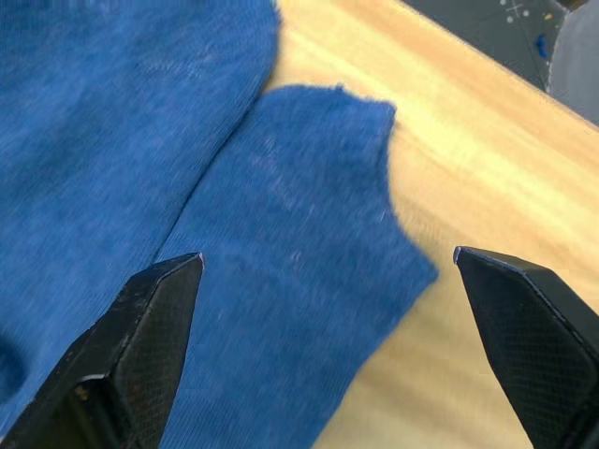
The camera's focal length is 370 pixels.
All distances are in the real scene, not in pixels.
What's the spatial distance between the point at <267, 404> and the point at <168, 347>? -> The distance of the point at <267, 404> from the point at <168, 347> is about 0.084 metres.
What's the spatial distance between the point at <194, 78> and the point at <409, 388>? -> The distance of the point at <194, 78> from the point at <409, 388> is about 0.162 metres.
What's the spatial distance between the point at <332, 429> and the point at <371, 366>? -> The distance of the point at <332, 429> from the point at <371, 366> is about 0.031 metres.
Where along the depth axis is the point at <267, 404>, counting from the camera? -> The distance from the camera to the point at <267, 404> is 0.146 metres.
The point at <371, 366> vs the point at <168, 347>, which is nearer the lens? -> Of the point at <371, 366> and the point at <168, 347>, the camera is closer to the point at <168, 347>.
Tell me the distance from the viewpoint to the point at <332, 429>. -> The camera sees the point at <332, 429> at a depth of 0.153 metres.
